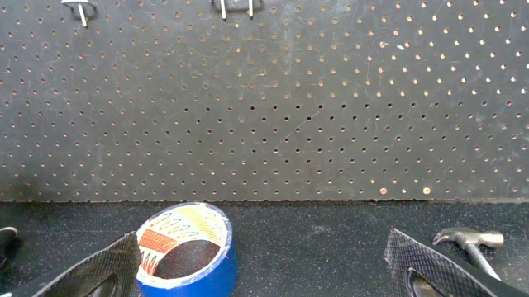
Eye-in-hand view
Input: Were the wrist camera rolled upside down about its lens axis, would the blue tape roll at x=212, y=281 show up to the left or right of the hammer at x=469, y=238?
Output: Right.
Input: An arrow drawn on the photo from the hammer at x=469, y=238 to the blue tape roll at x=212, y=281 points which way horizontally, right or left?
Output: Left.
